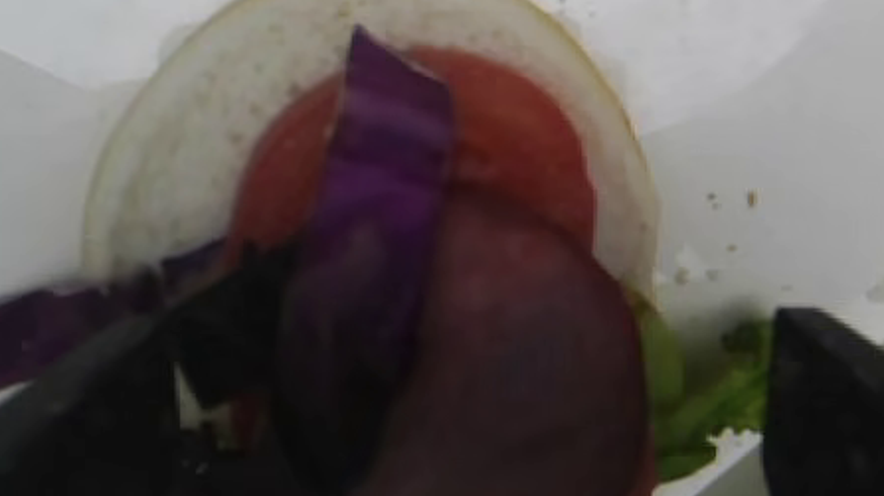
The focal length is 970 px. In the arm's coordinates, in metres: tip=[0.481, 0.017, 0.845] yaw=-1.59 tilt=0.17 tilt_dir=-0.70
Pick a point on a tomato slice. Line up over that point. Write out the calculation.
Tomato slice: at (519, 153)
Going straight down, the gripper lands at: (458, 322)
Offset right in the image ≈ 0.011 m
Offset up in the image ≈ 0.021 m
Image right, in the arm's axes = (cos(yaw), sin(yaw)) = (cos(-1.59), sin(-1.59)) = (-0.019, -1.000)
Image up, in the arm's axes = (-sin(yaw), cos(yaw)) = (1.000, -0.019)
Move = offset right × image right + offset up × image up = 0.011 × (-0.019, -1.000) + 0.021 × (1.000, -0.019) = (0.021, -0.011) m
Goal = tip + move = (0.481, 0.017) + (0.021, -0.011) = (0.502, 0.006) m
Distance to move = √(0.021² + (-0.011)²) = 0.024 m
Lined up before the move (within 0.02 m)? 0.024 ≥ 0.02, so no
